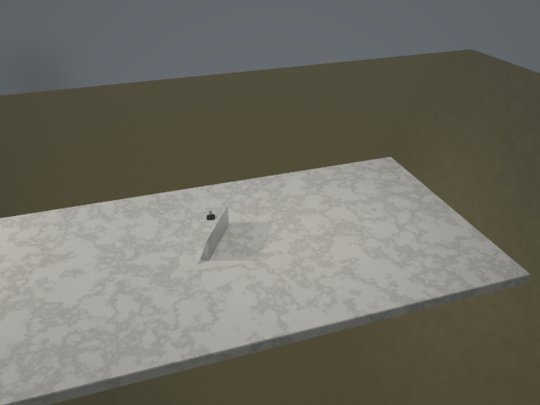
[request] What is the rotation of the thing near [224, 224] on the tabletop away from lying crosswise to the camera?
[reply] 76 deg
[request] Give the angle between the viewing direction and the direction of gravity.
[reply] 58 deg
